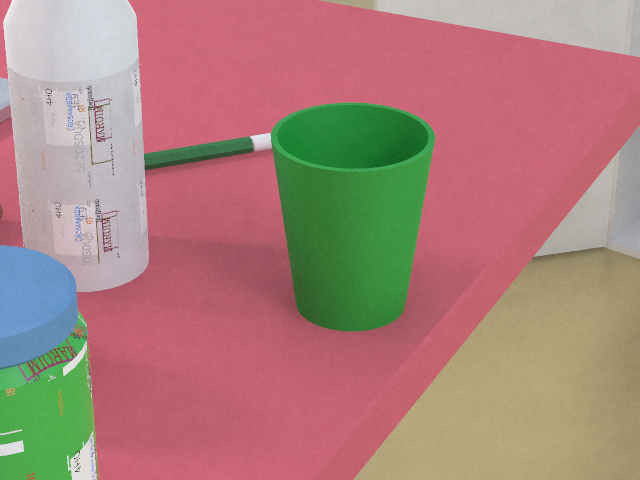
Q1. What distance is the cup at 351,209 from the camera at (centimeters)? Tell me briefly.
A1. 76.3 cm or so.

Q2. Is it the case that the spot at pixel 196,155 is closer to the camera than the spot at pixel 293,123? True or false?
A2. False.

Q3. Tell me: the spot at pixel 119,85 or the spot at pixel 50,466, which is nearer the camera? Tell me briefly.
A3. The spot at pixel 50,466 is closer to the camera.

